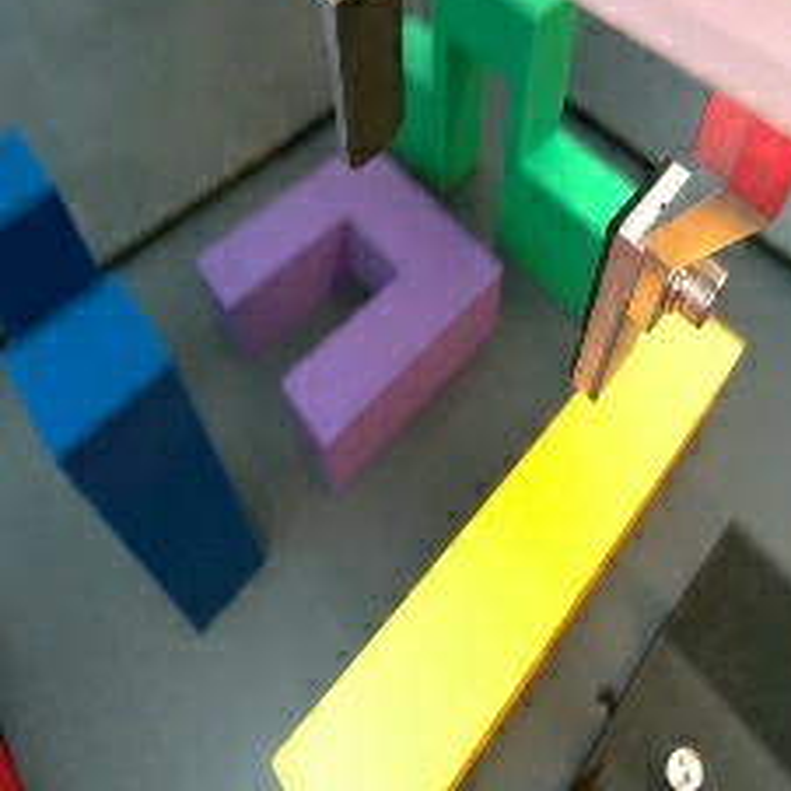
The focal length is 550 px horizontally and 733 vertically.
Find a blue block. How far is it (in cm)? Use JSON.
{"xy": [99, 386], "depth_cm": 13.1}
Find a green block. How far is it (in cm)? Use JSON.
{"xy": [558, 201], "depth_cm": 25.0}
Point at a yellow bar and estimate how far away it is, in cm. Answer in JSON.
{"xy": [432, 691], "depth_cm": 15.9}
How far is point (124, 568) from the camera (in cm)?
21.2
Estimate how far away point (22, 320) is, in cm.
17.6
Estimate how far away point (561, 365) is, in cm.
26.1
